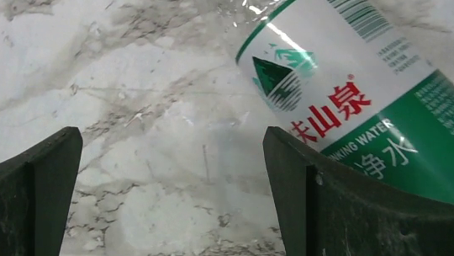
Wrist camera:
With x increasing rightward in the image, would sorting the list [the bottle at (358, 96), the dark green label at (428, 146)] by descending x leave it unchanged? No
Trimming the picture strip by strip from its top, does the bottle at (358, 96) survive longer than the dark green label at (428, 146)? No
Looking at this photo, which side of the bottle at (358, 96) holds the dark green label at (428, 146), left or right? Right
